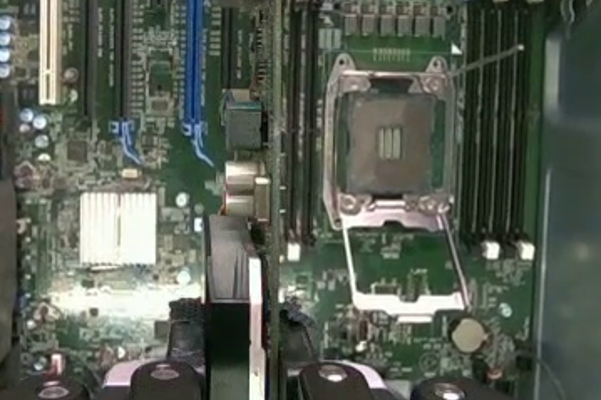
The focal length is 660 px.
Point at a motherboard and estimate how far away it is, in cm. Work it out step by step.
Pixel: (405, 32)
Edge pixels: (15, 124), (538, 124)
Span in pixels = 538 - 15 = 523 px
Physical span ≈ 30.5 cm
Depth = focal length × physical span / span in pixels = 660 × 30.5 / 523 = 38.5 cm
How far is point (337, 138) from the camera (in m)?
0.386
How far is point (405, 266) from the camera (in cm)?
39.2
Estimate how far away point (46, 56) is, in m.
0.370
